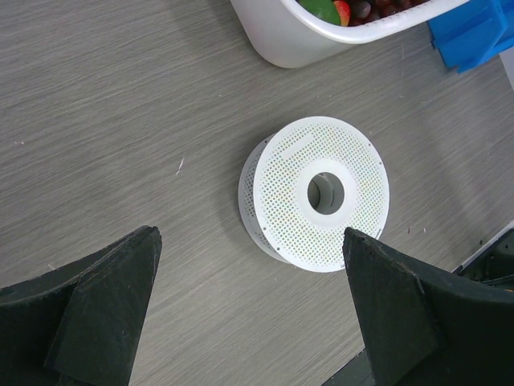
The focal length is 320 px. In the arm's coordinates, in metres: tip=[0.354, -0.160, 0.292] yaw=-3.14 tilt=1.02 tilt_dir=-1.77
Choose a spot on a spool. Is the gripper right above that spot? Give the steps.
Spool: pixel (331, 166)
Spot straight below the gripper: (185, 229)
Gap right in the picture ~ 0.173 m
Gap up in the picture ~ 0.081 m
Picture right, in the arm's axes = (cos(yaw), sin(yaw)) = (cos(-3.14), sin(-3.14)) = (-1.000, -0.002)
Picture up, in the arm's axes = (-sin(yaw), cos(yaw)) = (0.002, -1.000)
Move = gap right * picture right + gap up * picture up = 0.173 * (-1.000, -0.002) + 0.081 * (0.002, -1.000) = (-0.173, -0.081) m
Goal = tip + move = (0.354, -0.160) + (-0.173, -0.081) = (0.181, -0.241) m
Length of the move = sqrt((-0.173)**2 + (-0.081)**2) = 0.191 m
Lined up (within 0.02 m)? 0.191 >= 0.02, so no
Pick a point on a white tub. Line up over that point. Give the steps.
White tub: pixel (287, 35)
Spot straight below the gripper: (185, 229)
Gap right in the picture ~ 0.097 m
Gap up in the picture ~ 0.222 m
Picture right, in the arm's axes = (cos(yaw), sin(yaw)) = (cos(-3.14), sin(-3.14)) = (-1.000, -0.002)
Picture up, in the arm's axes = (-sin(yaw), cos(yaw)) = (0.002, -1.000)
Move = gap right * picture right + gap up * picture up = 0.097 * (-1.000, -0.002) + 0.222 * (0.002, -1.000) = (-0.097, -0.222) m
Goal = tip + move = (0.354, -0.160) + (-0.097, -0.222) = (0.257, -0.382) m
Length of the move = sqrt((-0.097)**2 + (-0.222)**2) = 0.242 m
Already lined up (within 0.02 m)? 0.242 >= 0.02, so no
